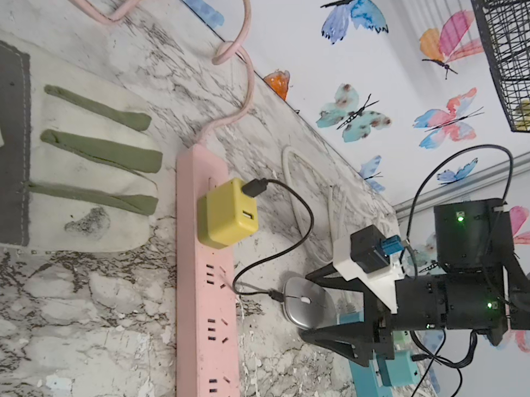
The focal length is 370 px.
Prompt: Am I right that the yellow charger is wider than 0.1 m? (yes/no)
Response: no

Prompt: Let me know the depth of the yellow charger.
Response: roughly 0.276 m

